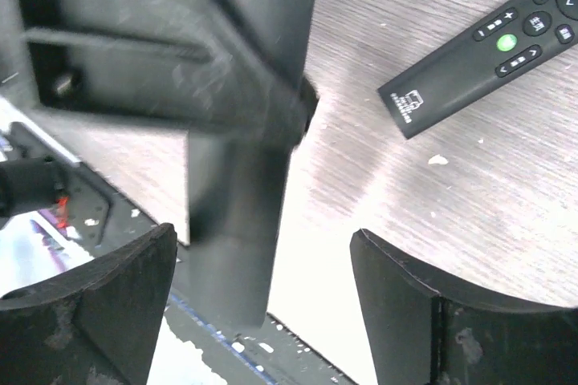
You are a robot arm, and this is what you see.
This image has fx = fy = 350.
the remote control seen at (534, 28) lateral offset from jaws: 14 cm to the right
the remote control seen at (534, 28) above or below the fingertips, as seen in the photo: above
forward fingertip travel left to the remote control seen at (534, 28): 10 cm
